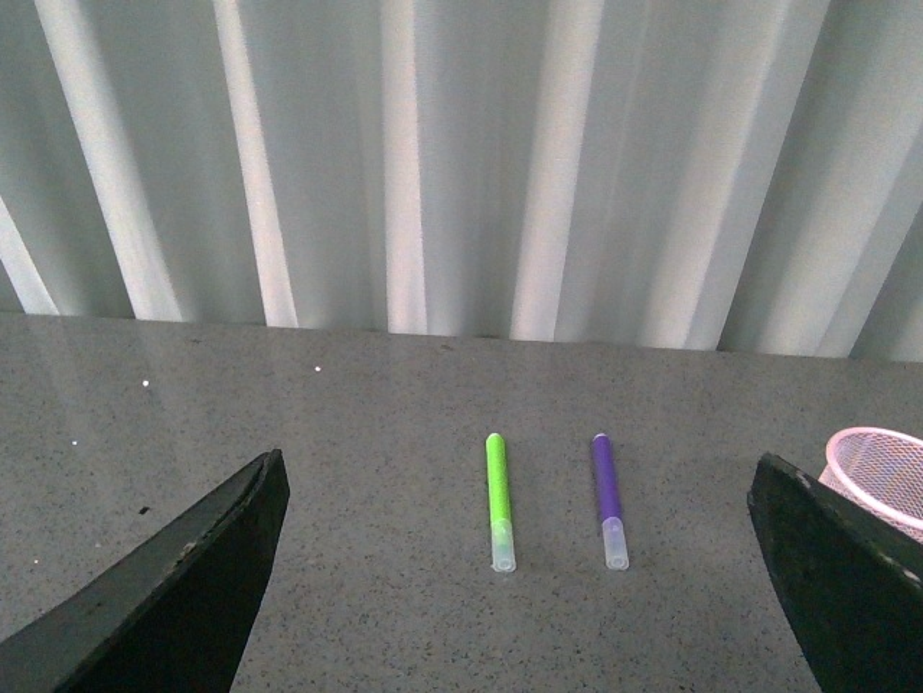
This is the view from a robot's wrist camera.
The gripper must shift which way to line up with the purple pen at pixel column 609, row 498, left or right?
Right, that's it.
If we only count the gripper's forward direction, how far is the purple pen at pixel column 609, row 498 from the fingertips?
Approximately 25.8 cm.
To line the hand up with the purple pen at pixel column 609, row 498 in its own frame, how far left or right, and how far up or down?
Go 10.8 cm right and 25.5 cm down.
